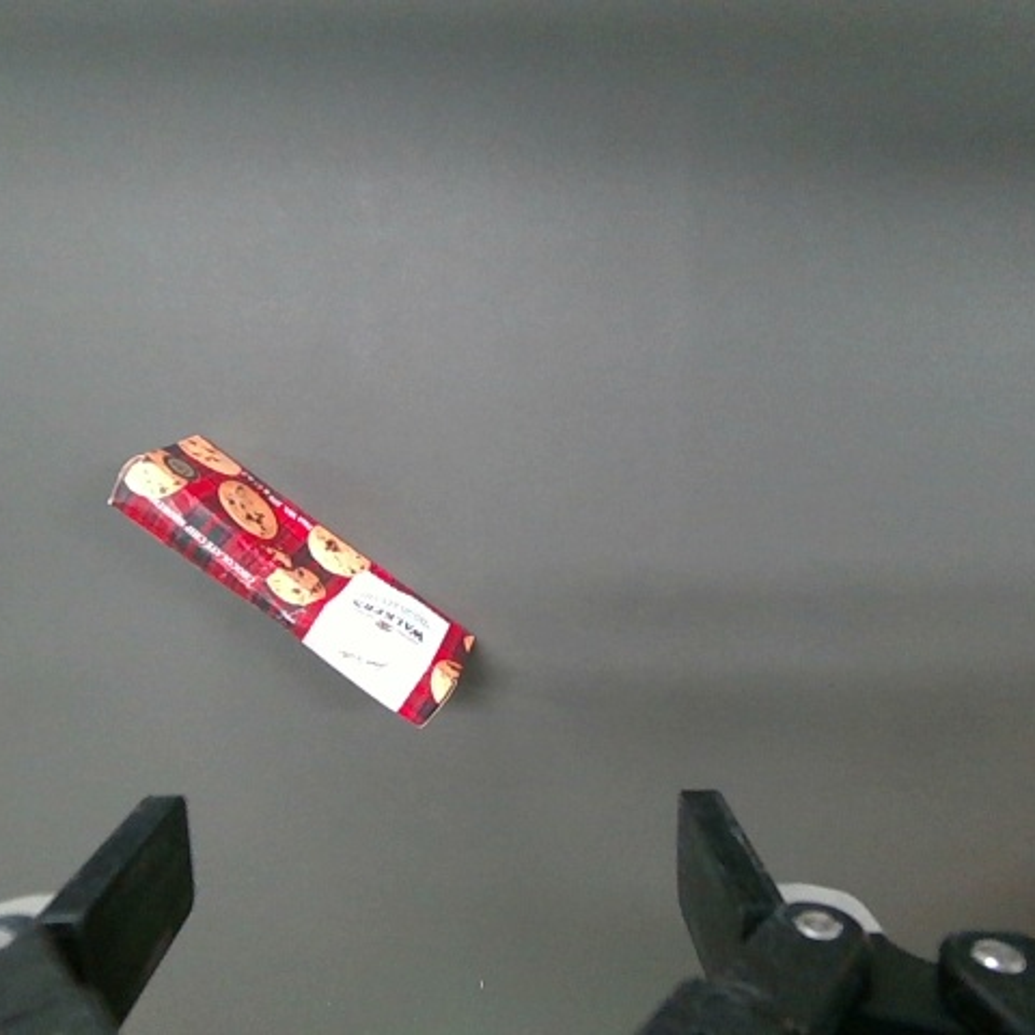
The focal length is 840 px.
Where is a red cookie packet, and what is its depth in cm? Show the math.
Location: (188, 490)
Opposite edges: (138, 457), (453, 688)
Span in the image = √((453 - 138)² + (688 - 457)²) = 391 px
Actual span ≈ 23.1 cm
Depth = focal length · actual span / span in the image = 840 · 23.1 / 391 = 49.6 cm
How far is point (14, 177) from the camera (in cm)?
51.8
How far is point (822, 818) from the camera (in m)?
0.592
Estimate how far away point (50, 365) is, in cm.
53.6
